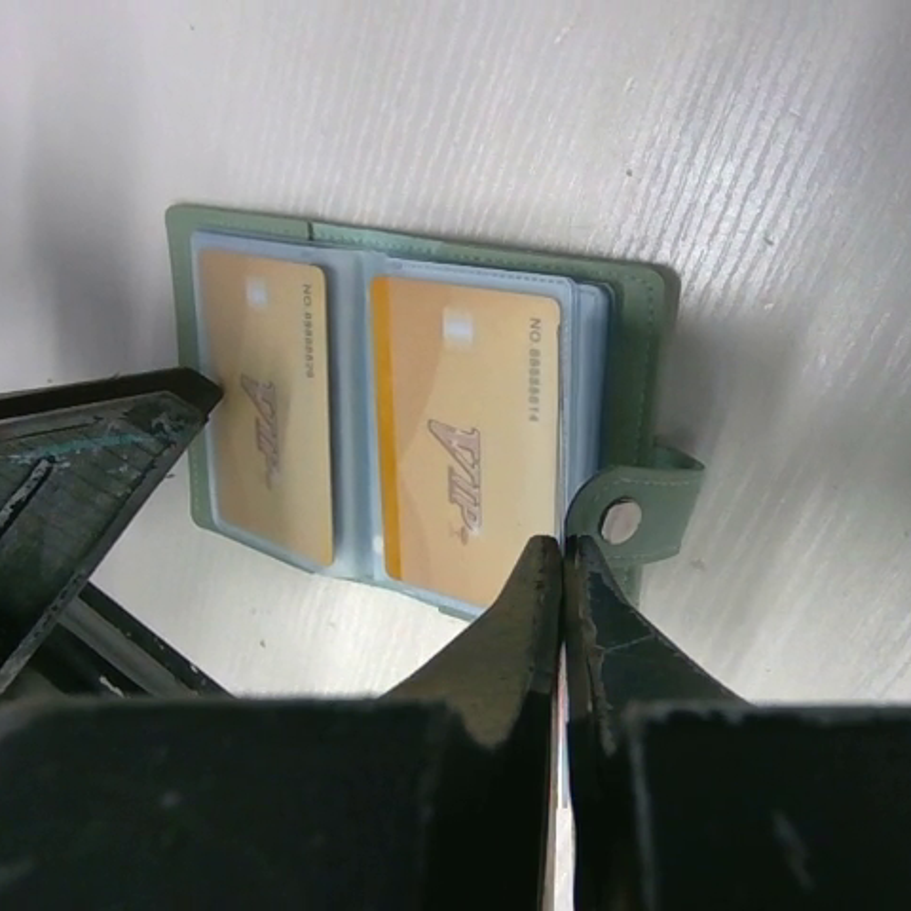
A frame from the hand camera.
In the direction the gripper is pointing, how far off is the card holder located at (x=627, y=483)? Report lengths in inches. Return JSON.
=> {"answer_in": 1.0}
how far is the card holder located at (x=627, y=483) off the gripper centerline, left or right? Report lengths in inches. Return JSON. Use signs: + is right.
=> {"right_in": 0.5}
